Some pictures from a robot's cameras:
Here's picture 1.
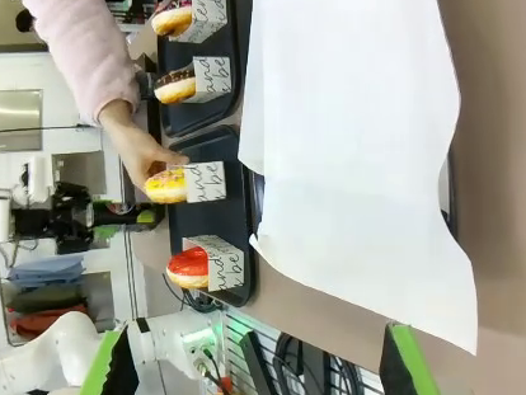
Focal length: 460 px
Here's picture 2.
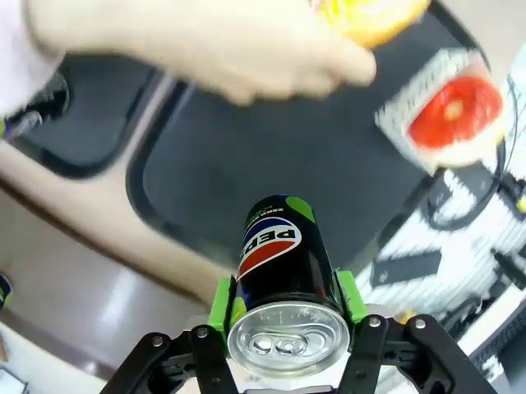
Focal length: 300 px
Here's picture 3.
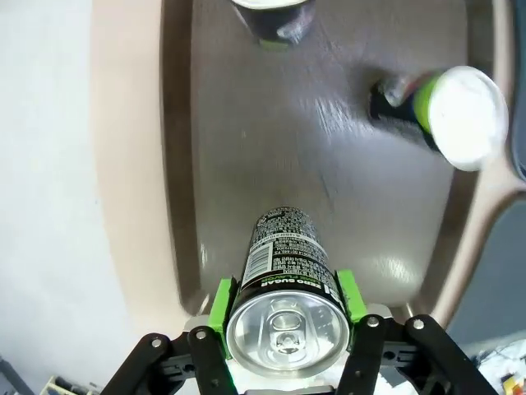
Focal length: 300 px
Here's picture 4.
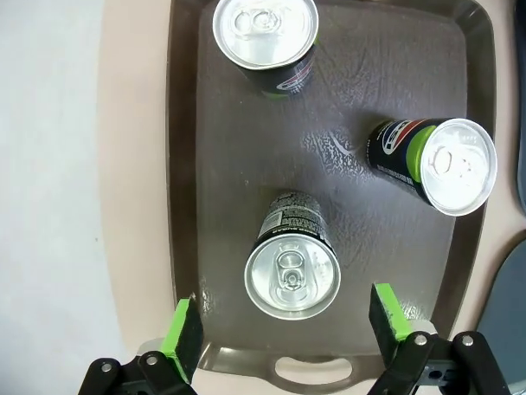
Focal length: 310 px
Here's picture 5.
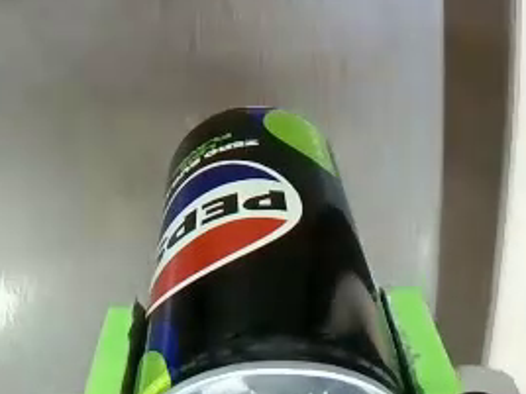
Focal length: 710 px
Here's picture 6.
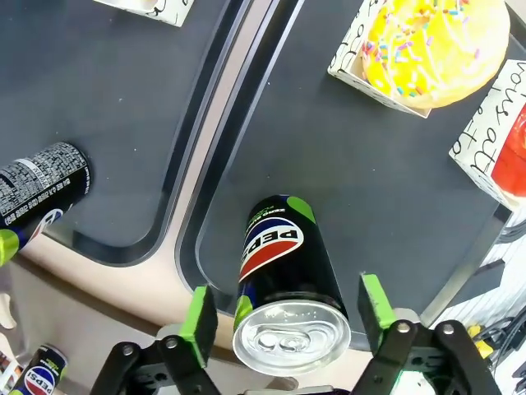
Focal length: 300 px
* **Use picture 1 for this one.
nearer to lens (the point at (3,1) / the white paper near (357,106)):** the white paper near (357,106)
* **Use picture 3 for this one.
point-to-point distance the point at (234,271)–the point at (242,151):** 129 mm
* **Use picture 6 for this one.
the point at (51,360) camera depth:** 267 mm
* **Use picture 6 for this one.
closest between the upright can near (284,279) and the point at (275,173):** the upright can near (284,279)
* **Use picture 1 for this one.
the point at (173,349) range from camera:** 1081 mm
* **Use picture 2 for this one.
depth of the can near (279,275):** 131 mm
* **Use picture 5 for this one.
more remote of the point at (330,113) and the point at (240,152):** the point at (330,113)
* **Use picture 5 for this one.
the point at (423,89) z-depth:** 269 mm
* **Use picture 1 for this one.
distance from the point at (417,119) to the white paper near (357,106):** 71 mm
